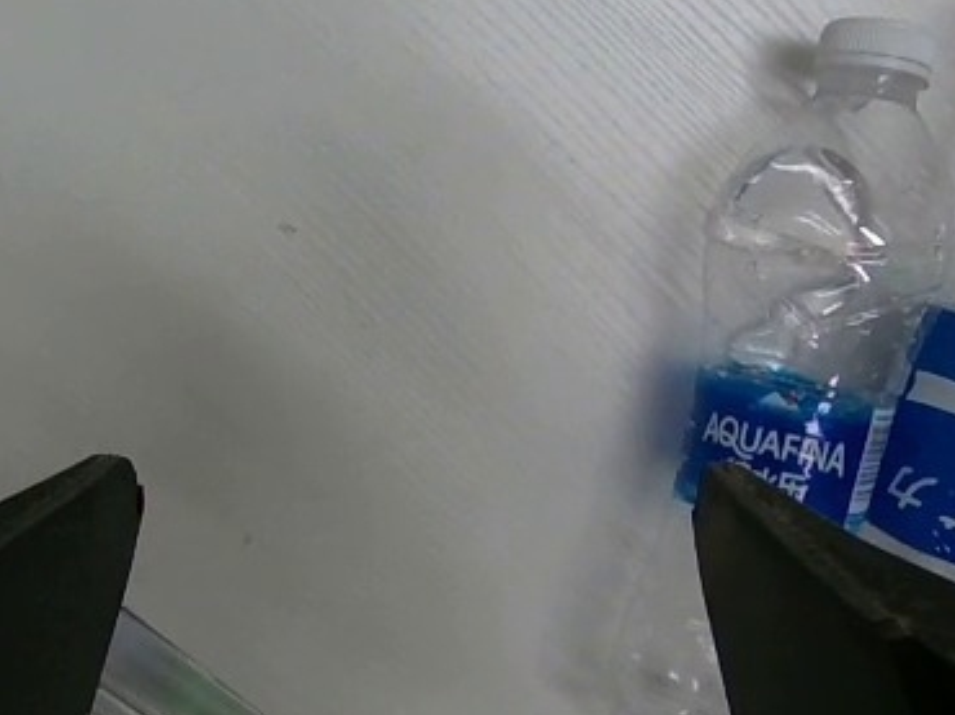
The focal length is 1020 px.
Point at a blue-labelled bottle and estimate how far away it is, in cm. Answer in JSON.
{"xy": [824, 228], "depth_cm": 31.9}
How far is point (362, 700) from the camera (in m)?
0.35
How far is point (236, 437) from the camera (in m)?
0.33
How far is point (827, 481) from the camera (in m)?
0.28
